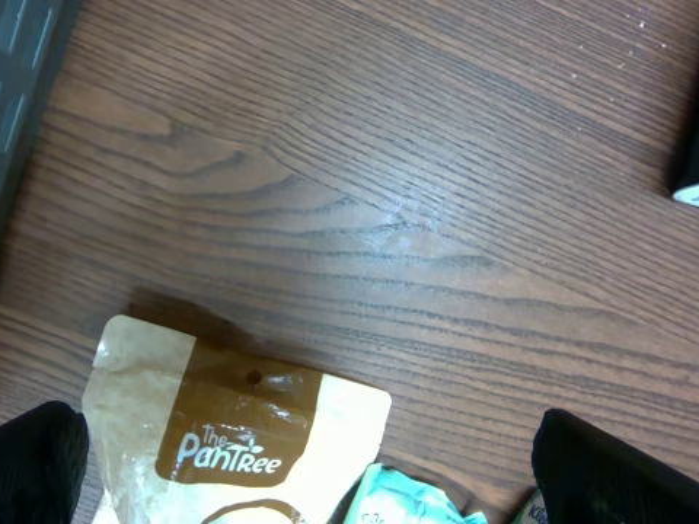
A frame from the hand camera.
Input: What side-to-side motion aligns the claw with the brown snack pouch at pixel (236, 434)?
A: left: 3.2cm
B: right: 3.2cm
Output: A
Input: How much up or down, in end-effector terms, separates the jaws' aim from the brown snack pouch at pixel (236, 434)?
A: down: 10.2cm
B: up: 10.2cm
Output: A
